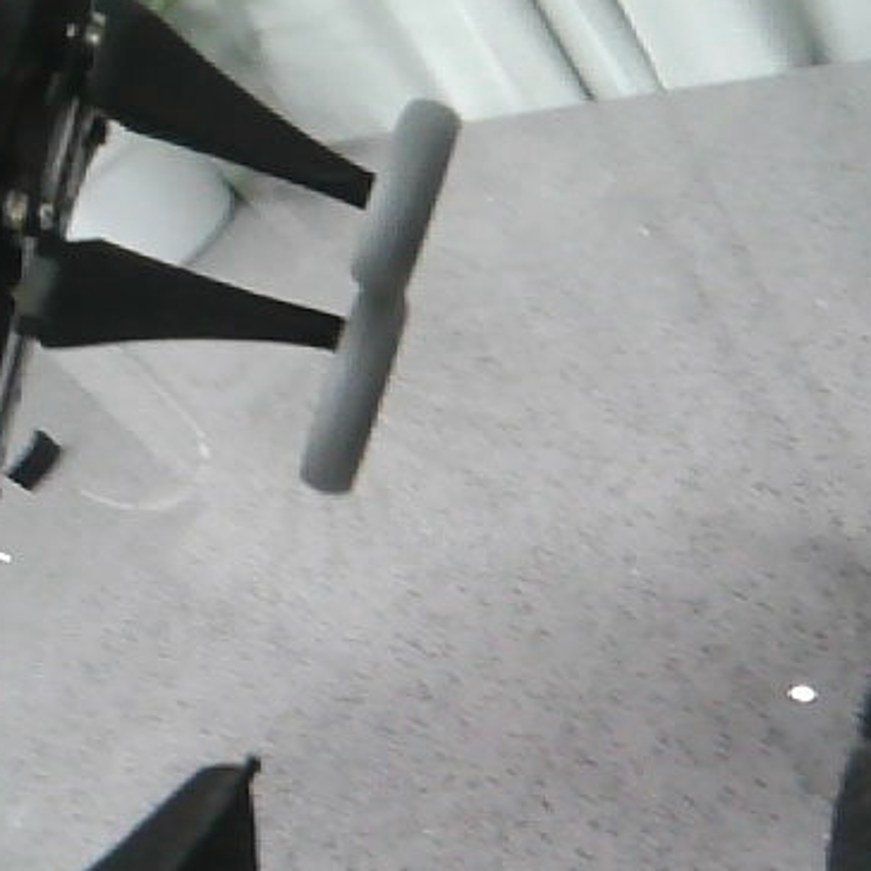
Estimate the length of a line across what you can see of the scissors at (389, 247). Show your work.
Physical span ≈ 8.3 cm
Endpoints: (321, 491), (431, 102)
Apparent span = √((431 - 321)² + (491 - 102)²) = 404 px
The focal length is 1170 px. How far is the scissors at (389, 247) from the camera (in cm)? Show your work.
Distance from the camera = focal length · physical span / apparent span = 1170 · 8.3 / 404 = 24.0 cm
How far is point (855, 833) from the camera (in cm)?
10.6
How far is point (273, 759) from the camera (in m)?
0.54
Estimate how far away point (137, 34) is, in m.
0.25
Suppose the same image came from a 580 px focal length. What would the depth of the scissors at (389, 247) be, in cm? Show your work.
Distance from the camera = focal length · physical span / apparent span = 580 · 8.3 / 404 = 11.9 cm
